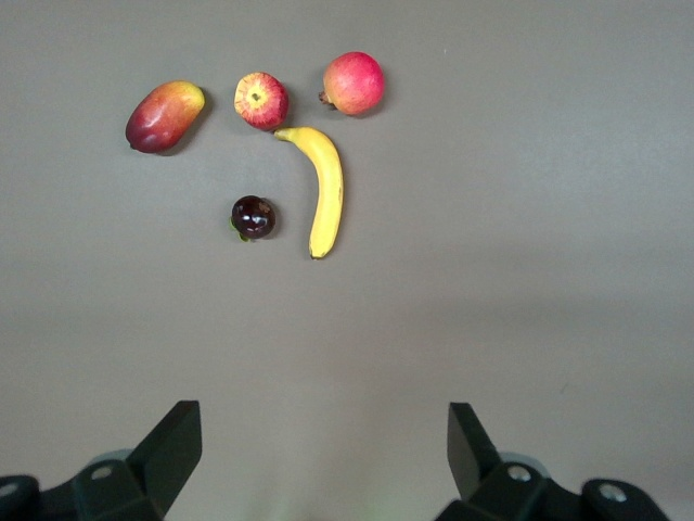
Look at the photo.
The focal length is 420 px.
Q: What's the camera's distance to pixel (236, 366)?
A: 66.0 centimetres or so.
Q: Let me check the distance from pixel (79, 402) to pixel (236, 366).
A: Estimated: 27.2 centimetres.
Q: distance pixel (459, 174) and pixel (614, 321)
A: roughly 32.3 centimetres
Q: How do pixel (457, 103) and pixel (79, 402) compare, which is closer to the camera?
A: The closer one is pixel (457, 103).
Q: What's the distance to pixel (406, 59) from the camera position?
A: Roughly 58.1 centimetres from the viewpoint.
Q: Determine the distance from pixel (457, 103) to pixel (264, 27).
A: It comes to 29.0 centimetres.
Q: Estimate depth: pixel (264, 27).
A: It's roughly 58.2 centimetres from the lens.
